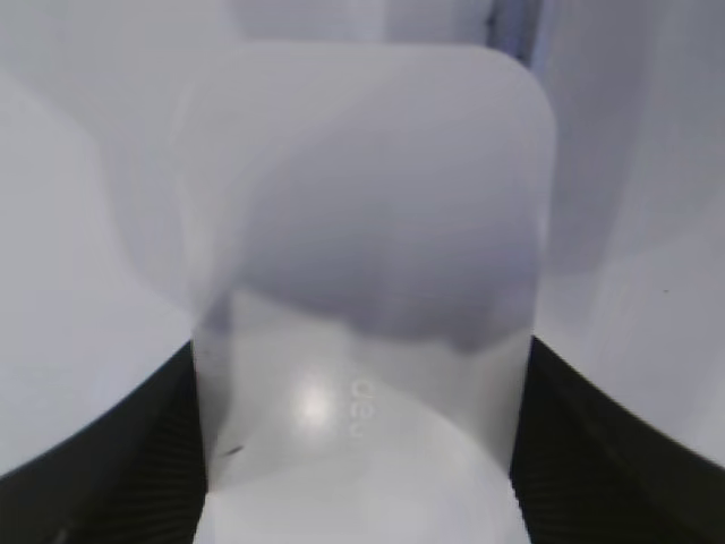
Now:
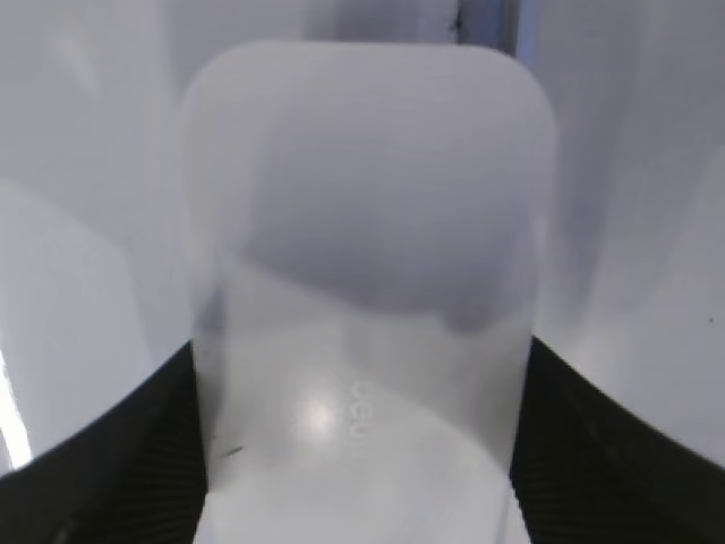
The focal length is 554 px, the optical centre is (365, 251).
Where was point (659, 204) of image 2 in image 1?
[636, 190]
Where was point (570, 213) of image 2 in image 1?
[563, 192]
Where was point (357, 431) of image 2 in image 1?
moved
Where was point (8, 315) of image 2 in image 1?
[78, 246]
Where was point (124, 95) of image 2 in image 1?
[205, 61]
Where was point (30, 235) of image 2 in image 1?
[108, 175]
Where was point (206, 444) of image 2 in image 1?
on the gripper
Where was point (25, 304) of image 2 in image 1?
[95, 237]
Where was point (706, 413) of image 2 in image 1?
[667, 379]
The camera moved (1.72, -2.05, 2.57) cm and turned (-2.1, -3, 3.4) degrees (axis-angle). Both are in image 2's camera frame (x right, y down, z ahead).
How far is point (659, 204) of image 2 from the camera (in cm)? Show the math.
In image 1: (636, 190)
Lens distortion: small
With the camera's turn undone = (636, 190) rotated by (2.1, 3, -3.4) degrees = (670, 150)
Disparity in y = 150 - 204 = -54 px
Pixels from centre = 150 - 251 = -101 px
Depth = (focal length * move down - pixels from centre * move ahead) / disparity = (554 * (-2.05) - (-101) * 2.57) / (-54) = (-1135.7 - (-259.57)) / (-54) = -876.13 / (-54) = 16.2 cm
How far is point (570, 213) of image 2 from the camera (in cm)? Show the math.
In image 1: (563, 192)
Lens distortion: small
With the camera's turn undone = (563, 192) rotated by (2.1, 3, -3.4) degrees = (593, 157)
Disparity in y = 157 - 213 = -56 px
Pixels from centre = 157 - 251 = -94 px
Depth = (focal length * move down - pixels from centre * move ahead) / disparity = (554 * (-2.05) - (-94) * 2.57) / (-56) = (-1135.7 - (-241.58)) / (-56) = -894.12 / (-56) = 16.0 cm
